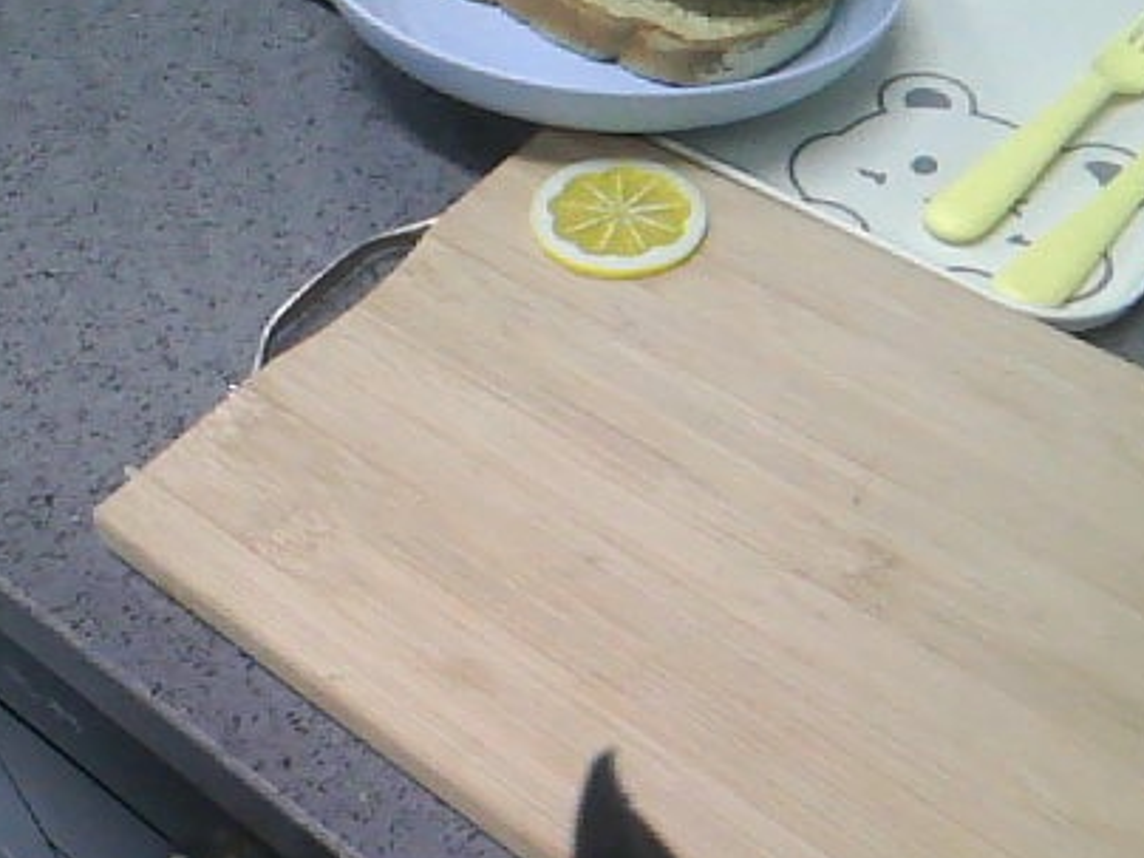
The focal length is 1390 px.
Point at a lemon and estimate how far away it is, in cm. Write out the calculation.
Location: (615, 219)
Edges: (530, 218), (706, 218)
Span in pixels = 706 − 530 = 176 px
Actual span ≈ 5.8 cm
Depth = focal length × actual span / span in pixels = 1390 × 5.8 / 176 = 45.8 cm
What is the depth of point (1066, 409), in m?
0.414
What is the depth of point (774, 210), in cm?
47.1
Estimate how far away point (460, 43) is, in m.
0.528
